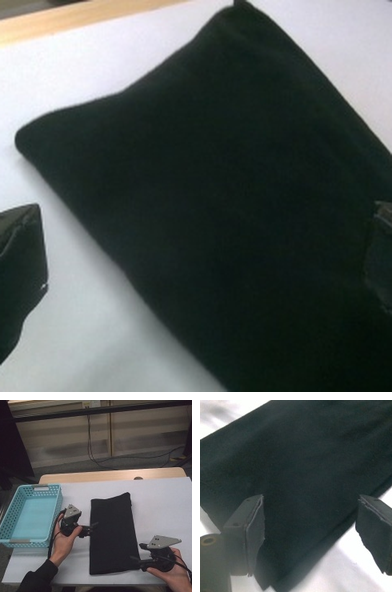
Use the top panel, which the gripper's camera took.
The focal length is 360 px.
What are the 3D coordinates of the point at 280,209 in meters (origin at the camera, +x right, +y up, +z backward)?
(0.045, -0.007, -0.195)

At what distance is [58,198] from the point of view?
0.194m

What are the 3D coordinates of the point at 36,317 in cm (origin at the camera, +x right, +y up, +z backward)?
(-7.0, -5.3, -14.9)

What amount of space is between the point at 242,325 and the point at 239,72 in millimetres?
162

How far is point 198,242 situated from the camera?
183 millimetres

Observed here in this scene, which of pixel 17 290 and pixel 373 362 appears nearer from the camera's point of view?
pixel 17 290

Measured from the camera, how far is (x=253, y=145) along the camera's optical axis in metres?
0.215

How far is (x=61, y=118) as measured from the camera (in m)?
0.209

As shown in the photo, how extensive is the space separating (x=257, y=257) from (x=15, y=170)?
0.147 metres

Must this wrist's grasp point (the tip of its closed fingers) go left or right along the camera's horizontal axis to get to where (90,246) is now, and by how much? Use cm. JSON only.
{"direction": "left", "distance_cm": 5.4}

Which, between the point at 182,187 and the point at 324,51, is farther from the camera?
the point at 324,51

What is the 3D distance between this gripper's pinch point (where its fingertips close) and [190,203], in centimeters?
8.3

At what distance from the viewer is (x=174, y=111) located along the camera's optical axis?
0.731 ft

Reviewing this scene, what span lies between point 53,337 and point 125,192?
0.272 feet

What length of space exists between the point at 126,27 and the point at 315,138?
22.6 centimetres

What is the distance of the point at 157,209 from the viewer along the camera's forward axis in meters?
0.193

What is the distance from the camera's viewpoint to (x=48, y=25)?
0.373 m

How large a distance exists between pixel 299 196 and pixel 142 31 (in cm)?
23.7

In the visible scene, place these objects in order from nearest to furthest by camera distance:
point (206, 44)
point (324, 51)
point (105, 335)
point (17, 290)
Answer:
point (17, 290) → point (105, 335) → point (206, 44) → point (324, 51)

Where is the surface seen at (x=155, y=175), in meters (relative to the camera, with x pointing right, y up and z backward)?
(-0.023, 0.012, -0.204)

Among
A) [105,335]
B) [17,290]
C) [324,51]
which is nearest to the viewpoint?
[17,290]

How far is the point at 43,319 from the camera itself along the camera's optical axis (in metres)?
0.150

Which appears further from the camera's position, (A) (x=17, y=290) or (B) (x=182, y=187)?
(B) (x=182, y=187)

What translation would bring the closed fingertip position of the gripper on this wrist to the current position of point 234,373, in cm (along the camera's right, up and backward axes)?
(1.5, -6.5, -3.2)

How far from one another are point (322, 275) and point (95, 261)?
11.0 cm

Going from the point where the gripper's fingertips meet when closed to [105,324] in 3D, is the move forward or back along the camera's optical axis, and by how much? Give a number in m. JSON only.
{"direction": "forward", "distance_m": 0.038}

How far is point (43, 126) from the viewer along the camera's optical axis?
8.09 inches
